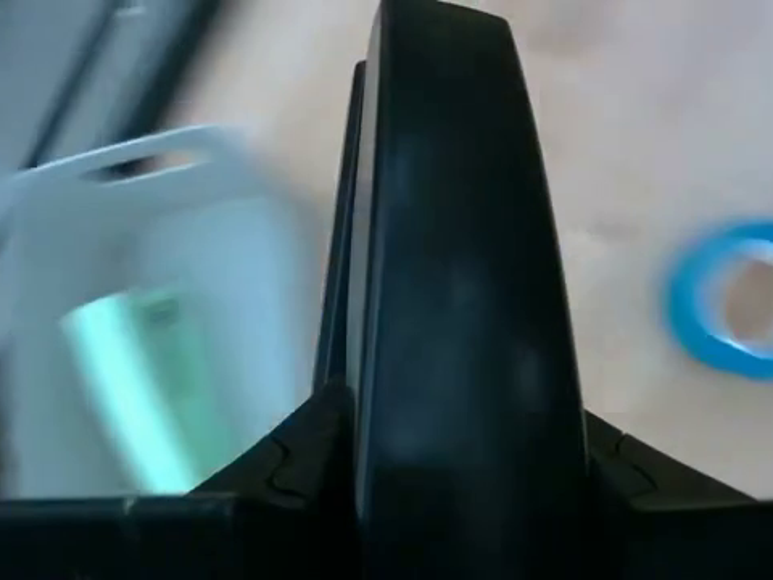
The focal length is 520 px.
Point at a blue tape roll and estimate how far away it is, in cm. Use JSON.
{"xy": [770, 364], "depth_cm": 19.8}
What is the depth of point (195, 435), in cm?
26.3
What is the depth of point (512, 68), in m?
0.092
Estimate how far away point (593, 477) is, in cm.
6.6
